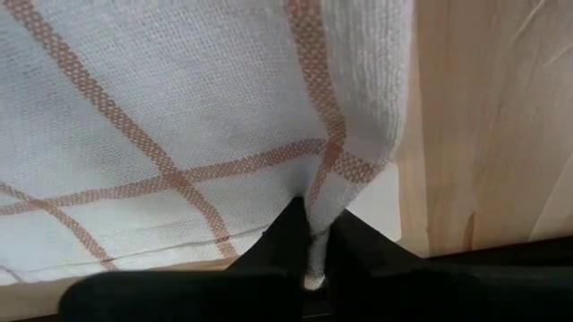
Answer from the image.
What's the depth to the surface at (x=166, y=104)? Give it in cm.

8.0

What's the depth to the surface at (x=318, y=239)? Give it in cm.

9.2

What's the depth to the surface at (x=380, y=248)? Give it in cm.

6.6

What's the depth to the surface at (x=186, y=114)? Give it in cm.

8.2

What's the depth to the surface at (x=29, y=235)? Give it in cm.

12.6

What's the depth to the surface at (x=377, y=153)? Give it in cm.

8.6

